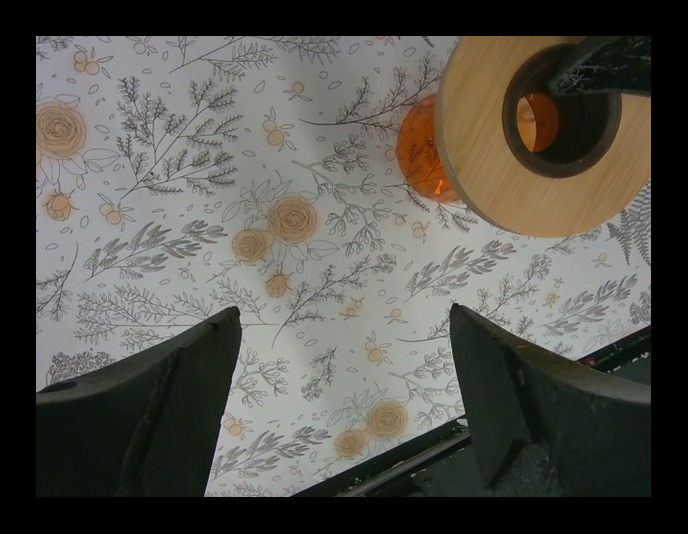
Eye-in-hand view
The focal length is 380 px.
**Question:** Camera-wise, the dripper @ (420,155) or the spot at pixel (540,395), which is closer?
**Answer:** spot at pixel (540,395)

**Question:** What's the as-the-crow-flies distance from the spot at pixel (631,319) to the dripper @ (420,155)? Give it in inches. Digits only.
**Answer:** 10.8

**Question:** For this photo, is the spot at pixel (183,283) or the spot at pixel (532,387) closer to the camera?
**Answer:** spot at pixel (532,387)

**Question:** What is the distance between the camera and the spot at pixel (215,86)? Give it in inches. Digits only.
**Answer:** 11.2

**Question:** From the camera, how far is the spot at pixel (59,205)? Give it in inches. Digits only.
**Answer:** 11.0

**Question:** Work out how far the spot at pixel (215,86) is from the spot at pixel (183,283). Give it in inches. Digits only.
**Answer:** 6.1

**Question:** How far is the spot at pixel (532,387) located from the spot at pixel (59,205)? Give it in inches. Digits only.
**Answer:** 13.1

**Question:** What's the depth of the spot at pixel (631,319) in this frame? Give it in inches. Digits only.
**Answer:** 14.7

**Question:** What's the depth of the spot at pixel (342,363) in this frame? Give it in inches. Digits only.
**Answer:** 13.1

